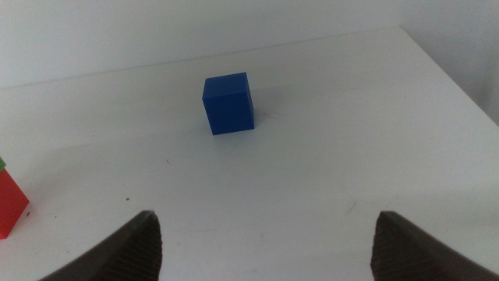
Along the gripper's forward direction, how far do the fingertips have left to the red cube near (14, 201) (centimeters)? About 21.1 cm.
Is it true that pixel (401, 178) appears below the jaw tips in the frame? No.
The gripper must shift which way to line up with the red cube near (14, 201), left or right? Left.
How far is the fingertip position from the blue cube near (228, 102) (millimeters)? About 291 mm.
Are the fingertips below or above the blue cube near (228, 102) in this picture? Below.
